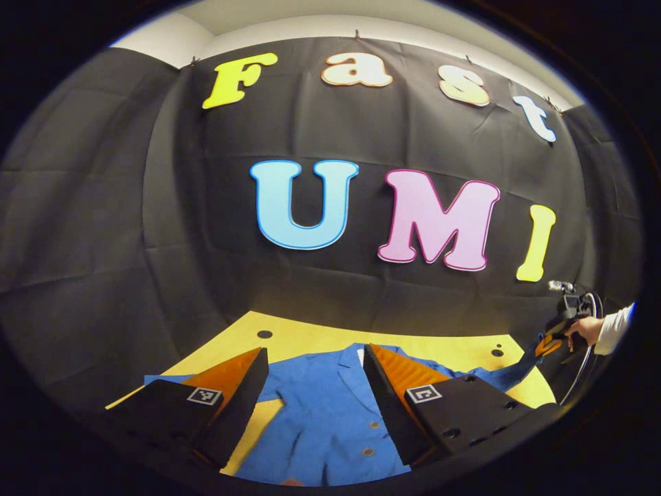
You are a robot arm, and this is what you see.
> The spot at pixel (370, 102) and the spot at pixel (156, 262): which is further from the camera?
The spot at pixel (156, 262)
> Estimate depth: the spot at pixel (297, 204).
Roughly 60.9 cm
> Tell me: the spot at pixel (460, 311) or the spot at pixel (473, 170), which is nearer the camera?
The spot at pixel (473, 170)
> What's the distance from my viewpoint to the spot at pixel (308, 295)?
Roughly 70.0 cm
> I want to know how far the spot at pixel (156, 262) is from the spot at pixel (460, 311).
Roughly 105.5 cm
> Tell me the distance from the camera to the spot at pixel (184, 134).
Roughly 56.8 cm
